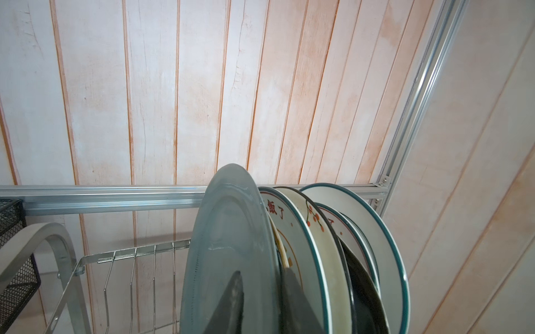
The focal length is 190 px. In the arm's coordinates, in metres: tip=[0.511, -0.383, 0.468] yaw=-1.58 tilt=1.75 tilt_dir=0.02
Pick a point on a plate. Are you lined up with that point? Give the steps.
Plate: pixel (346, 197)
Where the gripper would land, going straight down: (263, 276)
Offset right in the image ≈ 0.095 m
Offset up in the image ≈ 0.120 m
Image right, in the arm's axes = (cos(yaw), sin(yaw)) = (cos(-1.58), sin(-1.58)) = (-0.009, -1.000)
Image up, in the arm's axes = (-sin(yaw), cos(yaw)) = (1.000, -0.009)
Move = offset right * image right + offset up * image up = 0.095 * (-0.009, -1.000) + 0.120 * (1.000, -0.009) = (0.119, -0.096) m
New position = tip + move = (0.511, -0.383) + (0.119, -0.096) = (0.630, -0.479) m
Distance to move = sqrt(0.119^2 + (-0.096)^2) = 0.153 m
Lined up (within 0.02 m)? 0.153 >= 0.02, so no
